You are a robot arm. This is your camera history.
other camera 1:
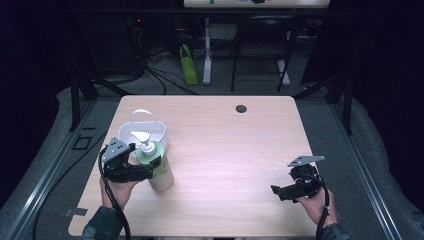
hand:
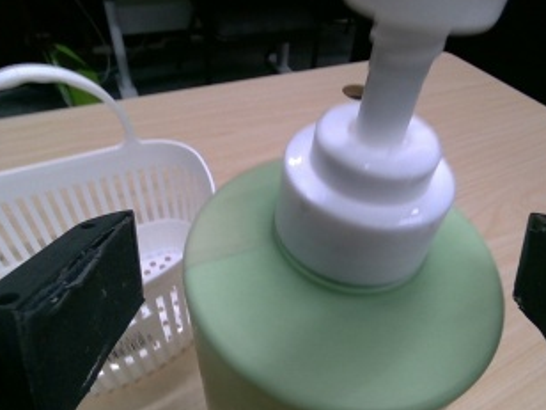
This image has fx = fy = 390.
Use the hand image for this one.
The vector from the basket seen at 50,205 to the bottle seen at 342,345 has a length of 23.2 centimeters.
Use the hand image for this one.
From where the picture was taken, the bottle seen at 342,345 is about 8.0 centimeters away.
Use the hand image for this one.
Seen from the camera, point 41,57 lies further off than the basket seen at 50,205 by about 111.1 centimeters.
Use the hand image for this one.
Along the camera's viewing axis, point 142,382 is 24.5 centimeters out.
